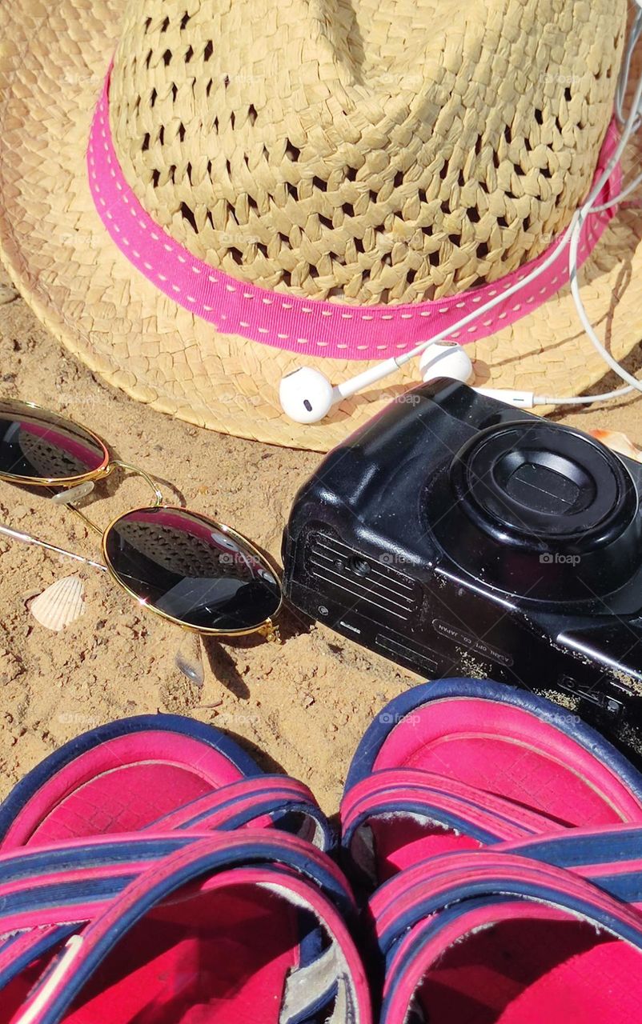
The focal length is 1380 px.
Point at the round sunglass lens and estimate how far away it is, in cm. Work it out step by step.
Location: (191, 570)
Opposite edges: (107, 530), (278, 608)
Size in pixels = sqrt((278 - 107)^2 + (608 - 530)^2) = 188 px
Real size ≈ 5.2 cm
Distance = focal length * real size / size in pixels = 1380 * 5.2 / 188 = 38.2 cm
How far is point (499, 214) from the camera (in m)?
0.39
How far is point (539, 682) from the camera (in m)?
0.35
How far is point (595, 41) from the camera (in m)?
0.39
